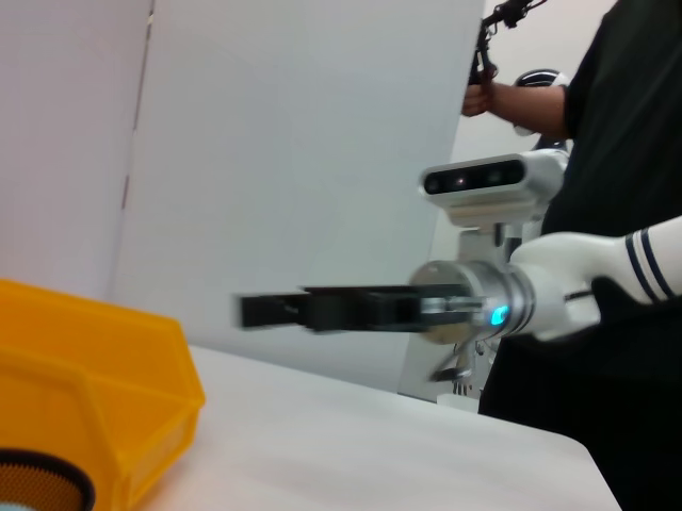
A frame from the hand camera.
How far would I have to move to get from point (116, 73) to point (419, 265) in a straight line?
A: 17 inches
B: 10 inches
A

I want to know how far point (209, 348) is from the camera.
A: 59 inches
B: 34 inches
B

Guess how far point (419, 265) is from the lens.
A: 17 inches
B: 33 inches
B

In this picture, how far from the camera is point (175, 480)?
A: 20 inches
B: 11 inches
A

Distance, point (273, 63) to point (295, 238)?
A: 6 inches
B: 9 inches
B

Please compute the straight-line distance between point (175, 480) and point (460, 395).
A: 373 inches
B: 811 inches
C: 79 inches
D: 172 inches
C

